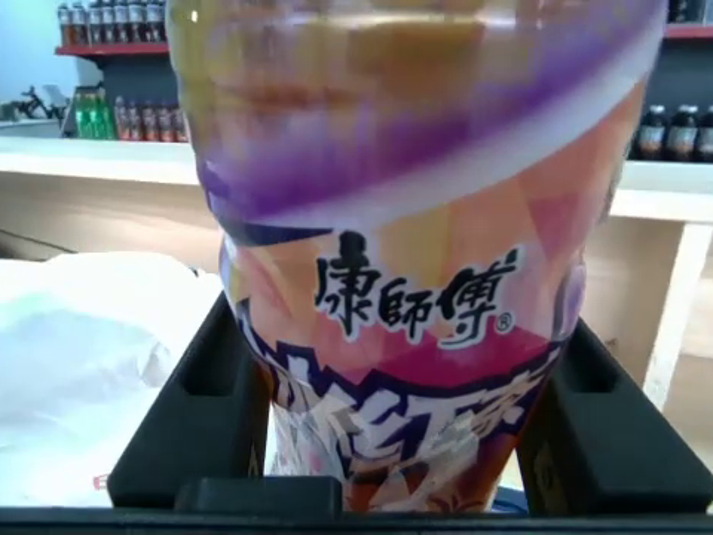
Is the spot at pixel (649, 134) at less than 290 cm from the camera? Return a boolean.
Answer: true
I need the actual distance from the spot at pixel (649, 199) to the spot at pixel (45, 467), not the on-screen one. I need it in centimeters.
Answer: 48.1 cm
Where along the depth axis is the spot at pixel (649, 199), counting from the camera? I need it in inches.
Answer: 13.7 in
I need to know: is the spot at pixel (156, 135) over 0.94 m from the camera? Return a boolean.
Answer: true
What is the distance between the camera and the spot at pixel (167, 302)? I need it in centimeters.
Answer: 41.7 cm
